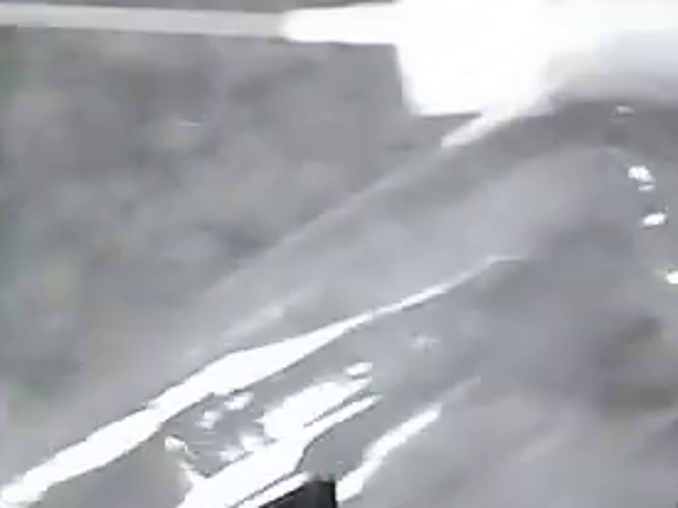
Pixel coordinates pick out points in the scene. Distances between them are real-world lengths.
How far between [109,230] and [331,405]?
1.65 inches

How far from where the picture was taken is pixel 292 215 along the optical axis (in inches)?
6.18

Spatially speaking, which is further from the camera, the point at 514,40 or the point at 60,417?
the point at 60,417

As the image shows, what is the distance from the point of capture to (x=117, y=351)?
0.168m

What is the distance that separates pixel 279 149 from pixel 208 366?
0.033 meters

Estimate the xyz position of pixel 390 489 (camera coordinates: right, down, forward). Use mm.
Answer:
(7, 33, 153)

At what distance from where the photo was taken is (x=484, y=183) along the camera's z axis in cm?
14.7

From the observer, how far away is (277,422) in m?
0.159

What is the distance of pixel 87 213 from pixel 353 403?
0.049 m

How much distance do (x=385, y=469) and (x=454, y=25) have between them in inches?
2.38

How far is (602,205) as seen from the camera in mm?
142

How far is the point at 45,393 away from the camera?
172mm

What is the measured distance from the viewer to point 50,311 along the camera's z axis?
0.171m

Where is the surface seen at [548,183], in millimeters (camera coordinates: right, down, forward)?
(27, -9, 144)

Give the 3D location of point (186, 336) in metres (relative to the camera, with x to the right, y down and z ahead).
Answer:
(-0.022, 0.012, 0.163)

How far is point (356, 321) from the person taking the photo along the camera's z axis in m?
0.154

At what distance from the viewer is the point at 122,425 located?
0.551 ft

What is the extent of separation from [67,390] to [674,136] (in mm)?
96

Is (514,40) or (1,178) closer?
(514,40)

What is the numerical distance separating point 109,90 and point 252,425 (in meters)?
0.052
